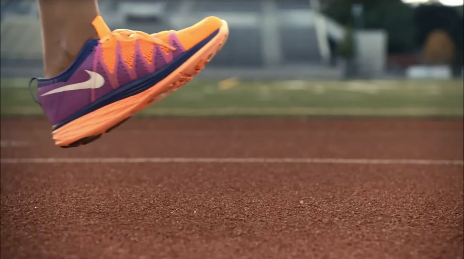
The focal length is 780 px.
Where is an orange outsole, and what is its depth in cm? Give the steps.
Position in the image: (139, 99)
Edges: (58, 145), (228, 34)
Apparent size = sqrt((228 - 58)**2 + (145 - 34)**2) = 203 px
True size ~ 27.1 cm
Distance = focal length * true size / apparent size = 780 * 27.1 / 203 = 104.1 cm
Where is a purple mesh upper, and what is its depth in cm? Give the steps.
Position in the image: (112, 81)
Edges: (42, 105), (180, 43)
Apparent size = sqrt((180 - 42)**2 + (105 - 43)**2) = 151 px
True size ~ 20.2 cm
Distance = focal length * true size / apparent size = 780 * 20.2 / 151 = 104.3 cm
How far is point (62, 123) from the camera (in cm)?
106.6
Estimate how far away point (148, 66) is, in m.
1.036
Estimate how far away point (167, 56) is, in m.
1.036
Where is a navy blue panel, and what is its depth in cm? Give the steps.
Position in the image: (138, 83)
Edges: (54, 129), (218, 30)
Apparent size = sqrt((218 - 54)**2 + (129 - 30)**2) = 192 px
True size ~ 25.5 cm
Distance = focal length * true size / apparent size = 780 * 25.5 / 192 = 103.6 cm
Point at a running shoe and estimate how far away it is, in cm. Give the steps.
Position in the image: (123, 77)
Edges: (47, 116), (226, 24)
Apparent size = sqrt((226 - 47)**2 + (116 - 24)**2) = 201 px
True size ~ 26.8 cm
Distance = focal length * true size / apparent size = 780 * 26.8 / 201 = 104.0 cm
